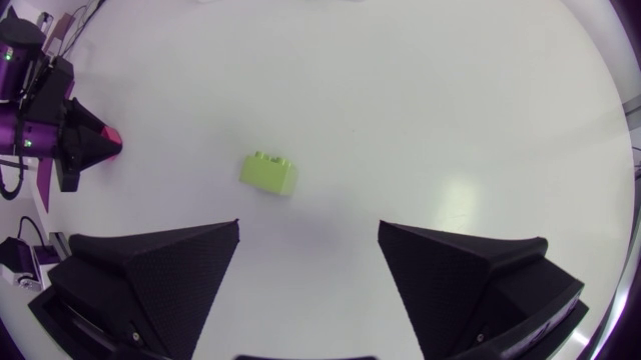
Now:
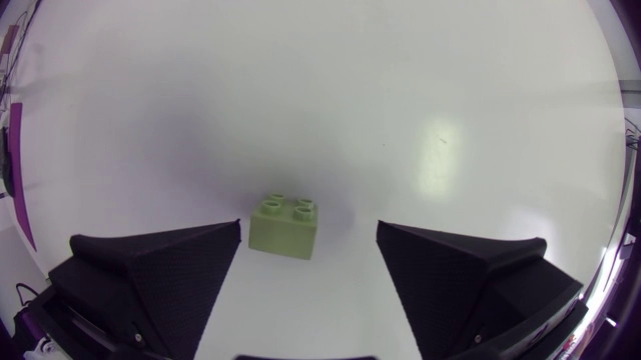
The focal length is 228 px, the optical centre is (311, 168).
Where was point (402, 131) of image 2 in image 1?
[370, 122]
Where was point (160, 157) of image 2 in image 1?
[194, 128]
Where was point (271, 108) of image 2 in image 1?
[279, 101]
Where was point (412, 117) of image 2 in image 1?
[379, 113]
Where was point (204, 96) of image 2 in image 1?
[236, 90]
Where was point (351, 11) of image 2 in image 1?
[341, 43]
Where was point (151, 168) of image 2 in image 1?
[185, 136]
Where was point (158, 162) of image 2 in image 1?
[192, 132]
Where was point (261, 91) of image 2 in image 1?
[274, 90]
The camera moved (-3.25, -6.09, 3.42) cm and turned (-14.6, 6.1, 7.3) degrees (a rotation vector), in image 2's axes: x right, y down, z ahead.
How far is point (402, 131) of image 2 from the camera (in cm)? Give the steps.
Same point in image 1: (370, 122)
Lens distortion: small
With the camera's turn undone = (370, 122) rotated by (14.6, -6.1, -7.3) degrees = (338, 52)
Shift in y = 52 - 131 = -79 px
Pixels from centre = 52 - 168 = -116 px
Depth = (focal length * move down - pixels from centre * move ahead) / shift = (228 * (-6.09) - (-116) * 3.42) / (-79) = (-1388.52 - (-396.72)) / (-79) = -991.8 / (-79) = 12.6 cm
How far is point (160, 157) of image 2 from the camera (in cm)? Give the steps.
Same point in image 1: (194, 128)
Lens distortion: too large to triangulate
Depth by eye ~ 13.4 cm
